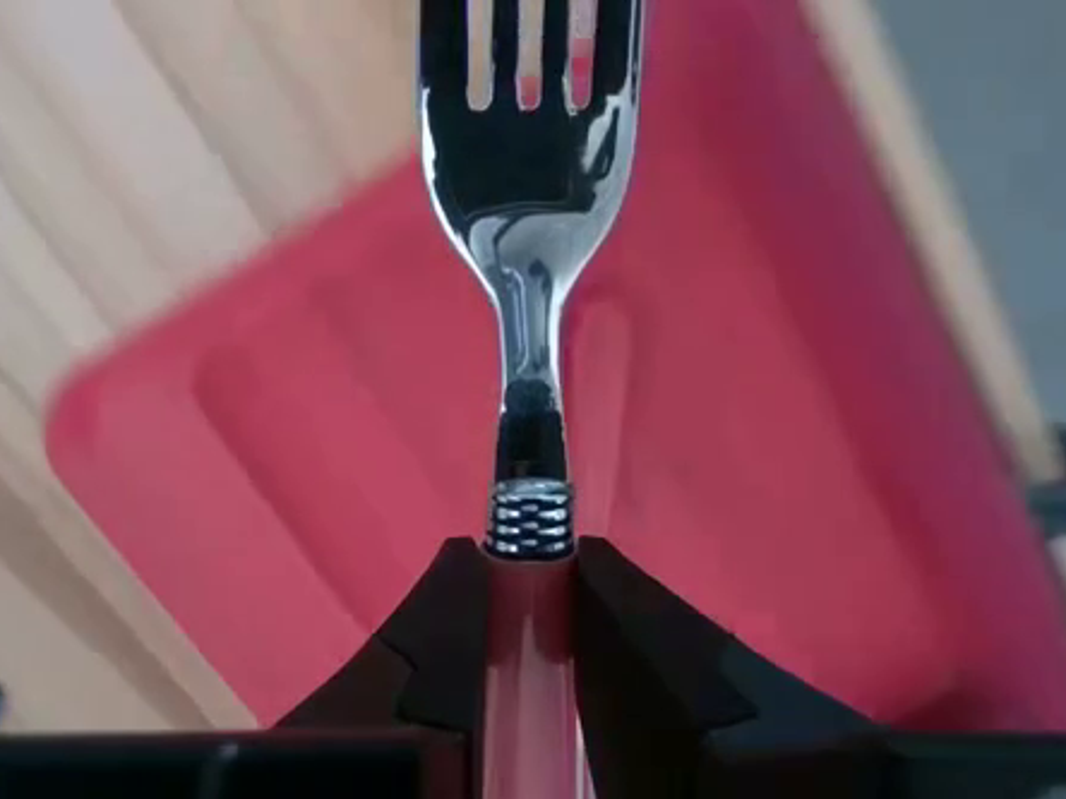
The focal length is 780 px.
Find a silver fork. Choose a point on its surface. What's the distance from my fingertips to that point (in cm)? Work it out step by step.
Where the fingertips would meet: pixel (540, 568), depth ≈ 10.9 cm
Silver fork: pixel (529, 166), depth ≈ 9.8 cm
Ahead = object depth - fingertip depth = 9.8 - 10.9 = -1.1 cm
Right of the fingertips ≈ -0.2 cm
Down from the fingertips ≈ -5.3 cm
Total distance = √(ahead² + right² + down²) = √((-1.1)² + (-0.2)² + (-5.3)²) = 5.4 cm
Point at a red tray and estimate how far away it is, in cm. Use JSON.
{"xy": [267, 440], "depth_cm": 24.2}
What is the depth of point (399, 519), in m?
0.250
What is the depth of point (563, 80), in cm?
9.7
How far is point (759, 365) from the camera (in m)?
0.234
